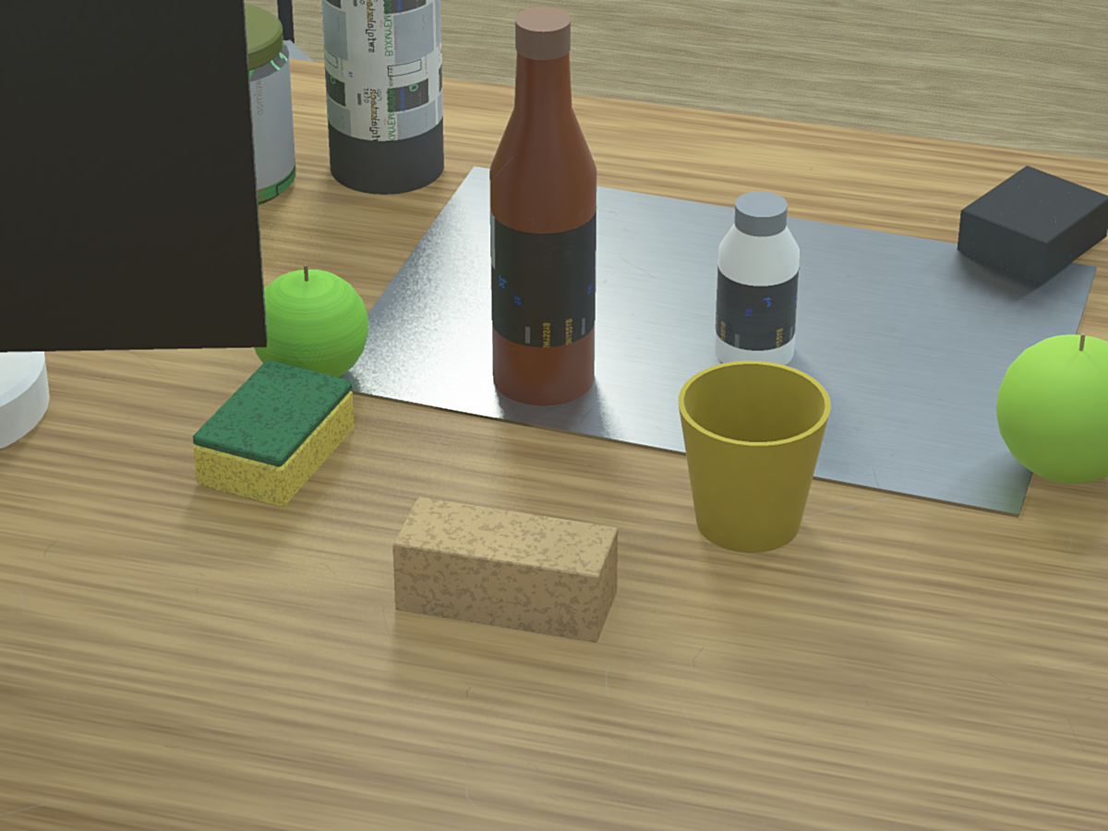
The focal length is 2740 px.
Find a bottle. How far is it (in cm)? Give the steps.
Location: (543, 227)
Edge pixels: (490, 206), (596, 206)
Size in the image = 596 − 490 = 106 px
Real size ≈ 5.9 cm
Depth = focal length × real size ÷ size in the image = 2740 × 5.9 ÷ 106 = 152.5 cm
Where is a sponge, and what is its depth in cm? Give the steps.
Location: (273, 433)
Edge pixels: (232, 395), (316, 469)
Size in the image = √((316 − 232)² + (469 − 395)²) = 112 px
Real size ≈ 6.4 cm
Depth = focal length × real size ÷ size in the image = 2740 × 6.4 ÷ 112 = 156.6 cm
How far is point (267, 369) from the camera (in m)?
1.55
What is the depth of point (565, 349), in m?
1.56
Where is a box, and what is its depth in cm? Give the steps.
Location: (506, 569)
Edge pixels: (393, 552), (616, 586)
Size in the image = √((616 − 393)² + (586 − 552)²) = 226 px
Real size ≈ 11.7 cm
Depth = focal length × real size ÷ size in the image = 2740 × 11.7 ÷ 226 = 141.8 cm
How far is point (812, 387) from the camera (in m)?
1.46
